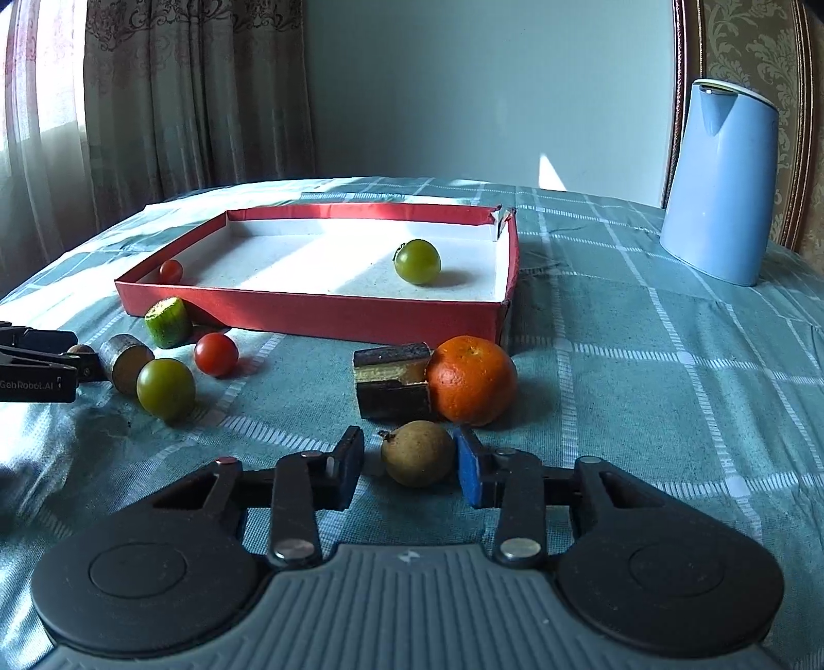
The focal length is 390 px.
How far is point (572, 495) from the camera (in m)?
0.083
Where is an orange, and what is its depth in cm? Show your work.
Location: (470, 375)
Edge pixels: (427, 367), (514, 396)
Size in the image = sqrt((514 - 427)^2 + (396 - 367)^2) = 92 px
Physical size ≈ 4.2 cm
Depth = focal length * physical size / size in the image = 390 * 4.2 / 92 = 17.8 cm
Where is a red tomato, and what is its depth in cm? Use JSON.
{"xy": [216, 352], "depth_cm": 20.8}
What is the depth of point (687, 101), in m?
0.600
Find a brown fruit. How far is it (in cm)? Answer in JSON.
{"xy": [418, 452], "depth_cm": 13.0}
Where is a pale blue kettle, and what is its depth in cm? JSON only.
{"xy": [719, 207], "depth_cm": 30.5}
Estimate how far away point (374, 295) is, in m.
0.291
